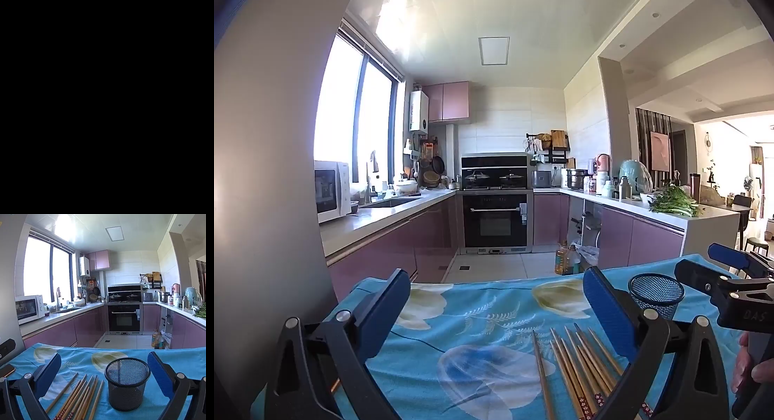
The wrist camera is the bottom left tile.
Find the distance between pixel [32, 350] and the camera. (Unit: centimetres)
Its depth is about 46.1 cm.
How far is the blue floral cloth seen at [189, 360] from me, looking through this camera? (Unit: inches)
The camera is 10.7 in from the blue floral cloth seen at [189, 360].
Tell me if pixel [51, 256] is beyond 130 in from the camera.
no
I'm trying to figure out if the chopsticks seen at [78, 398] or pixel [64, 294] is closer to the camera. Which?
Pretty sure it's the chopsticks seen at [78, 398].
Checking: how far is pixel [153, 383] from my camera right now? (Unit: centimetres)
About 22.9 cm.
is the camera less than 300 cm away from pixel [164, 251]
yes
